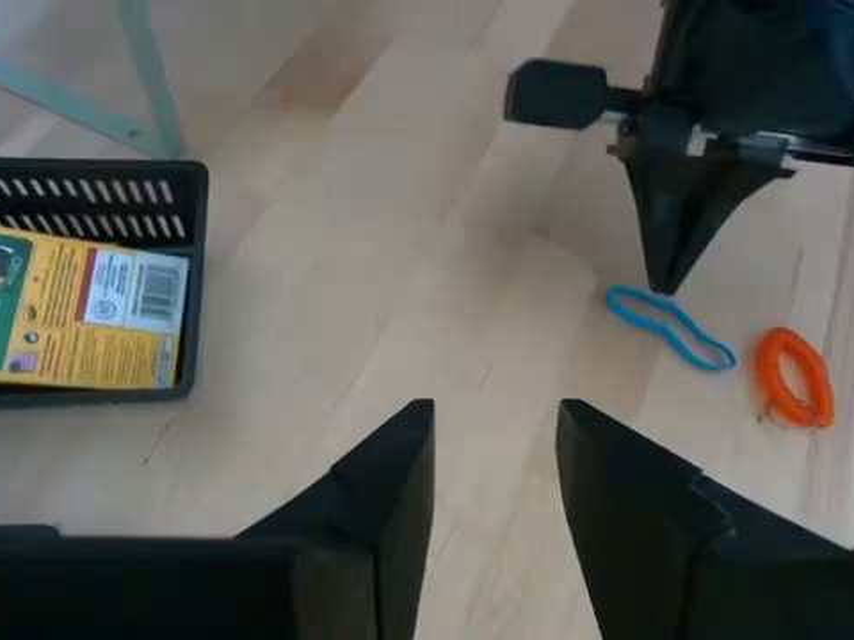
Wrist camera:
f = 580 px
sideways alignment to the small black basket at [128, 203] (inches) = 6.3 left
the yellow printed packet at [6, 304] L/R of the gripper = left
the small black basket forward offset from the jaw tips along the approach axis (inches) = 7.0
